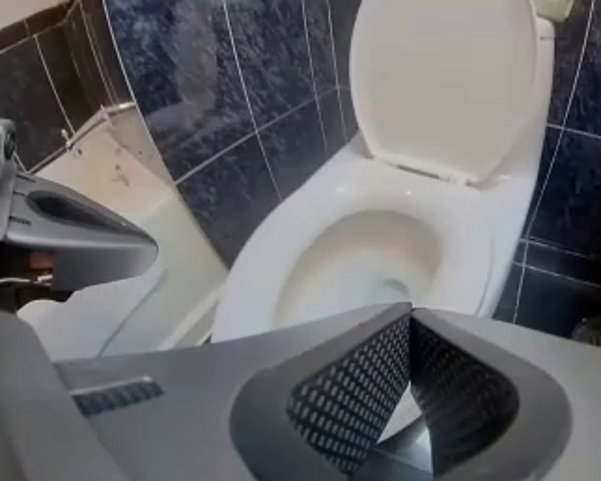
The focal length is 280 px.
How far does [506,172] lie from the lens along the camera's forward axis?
411 mm

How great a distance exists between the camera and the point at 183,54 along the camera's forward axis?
497 mm

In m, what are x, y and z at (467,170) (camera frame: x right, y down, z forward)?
(0.289, -0.116, 0.427)

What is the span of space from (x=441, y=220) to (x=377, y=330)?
0.38 meters

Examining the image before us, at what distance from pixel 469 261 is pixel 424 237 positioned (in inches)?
4.89

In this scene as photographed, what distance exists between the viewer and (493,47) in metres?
0.29

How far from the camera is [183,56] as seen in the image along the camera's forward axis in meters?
0.50

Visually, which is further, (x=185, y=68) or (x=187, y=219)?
(x=187, y=219)

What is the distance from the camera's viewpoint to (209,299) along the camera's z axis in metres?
0.87

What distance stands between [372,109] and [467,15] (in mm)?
254

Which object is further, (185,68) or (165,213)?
(165,213)

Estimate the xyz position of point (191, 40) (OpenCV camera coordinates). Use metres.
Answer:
(-0.244, -0.366, 0.490)

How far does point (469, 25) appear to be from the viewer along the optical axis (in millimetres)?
297

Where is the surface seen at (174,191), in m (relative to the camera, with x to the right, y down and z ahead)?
(-0.281, -0.097, 0.648)

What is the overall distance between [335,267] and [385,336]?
477 millimetres

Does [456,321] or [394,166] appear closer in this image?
[456,321]

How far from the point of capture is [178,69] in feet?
1.66

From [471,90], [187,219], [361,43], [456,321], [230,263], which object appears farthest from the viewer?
[230,263]

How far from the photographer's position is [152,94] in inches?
19.68

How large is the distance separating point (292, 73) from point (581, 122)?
29.87 inches

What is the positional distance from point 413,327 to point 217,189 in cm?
66.3

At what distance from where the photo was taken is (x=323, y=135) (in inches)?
35.05

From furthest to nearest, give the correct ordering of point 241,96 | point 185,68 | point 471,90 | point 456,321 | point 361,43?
point 241,96 > point 185,68 > point 361,43 > point 471,90 > point 456,321
